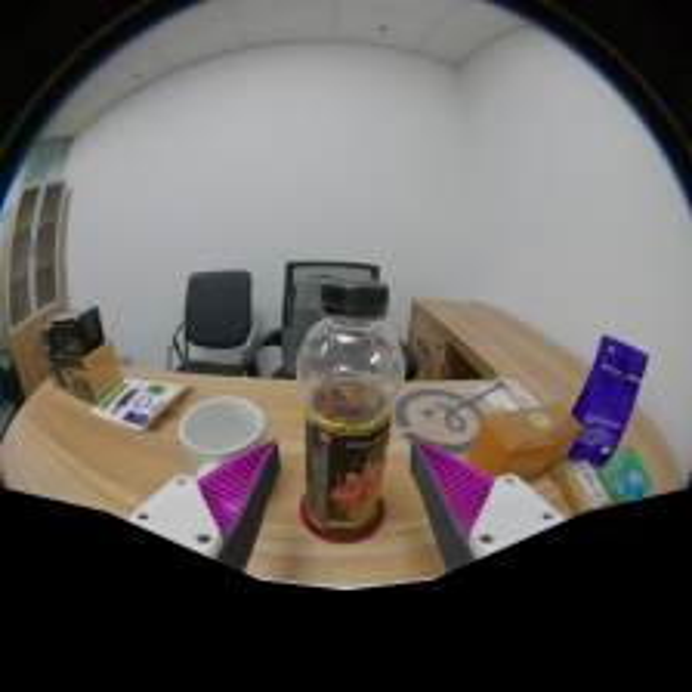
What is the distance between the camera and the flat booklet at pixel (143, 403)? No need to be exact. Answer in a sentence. The camera is 36 cm from the flat booklet at pixel (143, 403).
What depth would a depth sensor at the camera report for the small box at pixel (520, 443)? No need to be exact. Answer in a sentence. Its depth is about 23 cm.
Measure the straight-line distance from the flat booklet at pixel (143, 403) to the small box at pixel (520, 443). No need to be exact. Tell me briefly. Around 56 cm, point to point.
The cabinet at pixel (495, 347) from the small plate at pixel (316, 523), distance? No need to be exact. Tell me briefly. Roughly 71 cm.
